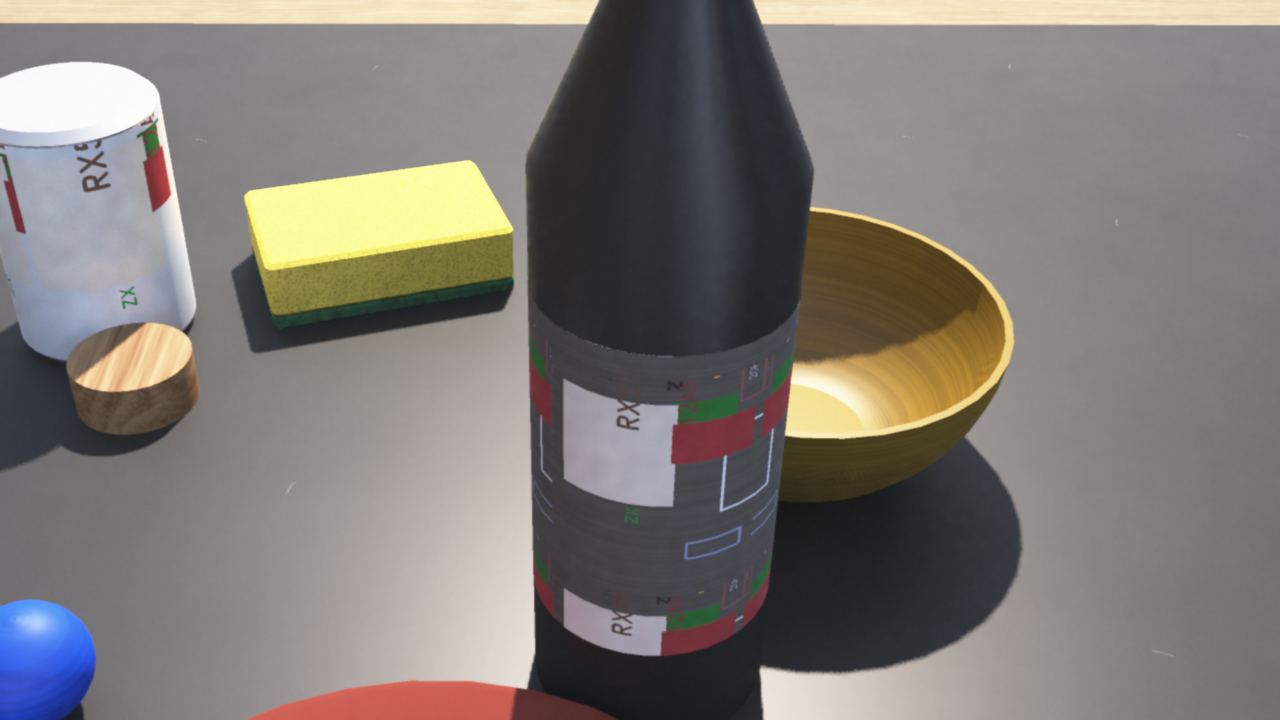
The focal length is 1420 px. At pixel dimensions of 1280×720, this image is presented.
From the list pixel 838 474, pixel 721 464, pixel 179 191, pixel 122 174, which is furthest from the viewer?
pixel 179 191

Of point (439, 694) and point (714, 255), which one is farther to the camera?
point (439, 694)

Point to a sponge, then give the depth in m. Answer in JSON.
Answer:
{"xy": [378, 243], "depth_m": 0.633}

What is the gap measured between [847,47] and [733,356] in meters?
0.592

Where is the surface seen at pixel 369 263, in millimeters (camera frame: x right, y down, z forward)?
(-120, -43, 631)

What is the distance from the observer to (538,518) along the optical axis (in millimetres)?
427

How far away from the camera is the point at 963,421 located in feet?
1.649

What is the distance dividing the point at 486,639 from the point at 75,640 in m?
0.131

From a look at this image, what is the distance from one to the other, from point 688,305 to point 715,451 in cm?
5.0

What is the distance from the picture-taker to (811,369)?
0.610 metres

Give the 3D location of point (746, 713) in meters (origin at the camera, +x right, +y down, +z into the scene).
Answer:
(0.035, 0.115, 0.462)

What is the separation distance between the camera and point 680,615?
16.49 inches

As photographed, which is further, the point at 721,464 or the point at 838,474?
the point at 838,474

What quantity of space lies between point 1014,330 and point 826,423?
0.405ft

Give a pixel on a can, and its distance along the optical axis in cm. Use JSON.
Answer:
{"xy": [88, 206], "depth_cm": 56.2}

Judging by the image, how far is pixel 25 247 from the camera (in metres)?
0.572

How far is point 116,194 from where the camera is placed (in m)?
0.566

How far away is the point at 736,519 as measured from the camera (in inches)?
15.98

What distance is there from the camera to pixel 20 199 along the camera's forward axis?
558 millimetres
